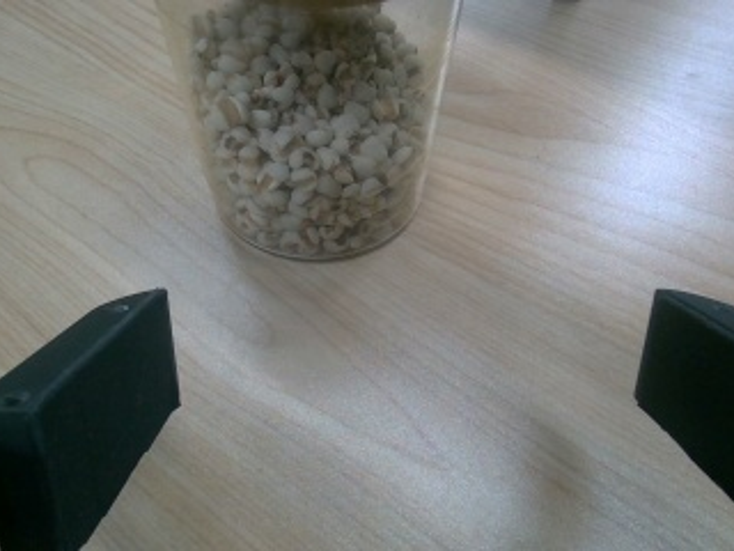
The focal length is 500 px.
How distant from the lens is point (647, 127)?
0.210 metres

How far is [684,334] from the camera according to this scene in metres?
0.084

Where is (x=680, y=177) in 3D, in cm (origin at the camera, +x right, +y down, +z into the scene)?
(12.1, -3.8, 19.3)

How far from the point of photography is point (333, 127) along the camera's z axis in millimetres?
125

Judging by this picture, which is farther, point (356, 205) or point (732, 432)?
point (356, 205)

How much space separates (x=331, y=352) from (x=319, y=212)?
4.1 cm

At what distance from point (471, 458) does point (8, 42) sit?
0.259 meters

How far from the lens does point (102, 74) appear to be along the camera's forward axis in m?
0.212

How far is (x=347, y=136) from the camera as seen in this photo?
128mm

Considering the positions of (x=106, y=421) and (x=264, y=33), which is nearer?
(x=106, y=421)

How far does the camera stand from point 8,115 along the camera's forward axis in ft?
0.641

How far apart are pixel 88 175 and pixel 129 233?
0.034 m

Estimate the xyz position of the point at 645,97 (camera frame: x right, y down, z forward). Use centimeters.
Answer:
(12.4, -7.9, 22.1)

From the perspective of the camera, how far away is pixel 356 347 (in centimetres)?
14.6

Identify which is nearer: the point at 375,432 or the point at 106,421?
the point at 106,421

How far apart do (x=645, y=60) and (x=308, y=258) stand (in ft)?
0.640

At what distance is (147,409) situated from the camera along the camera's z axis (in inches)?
3.23
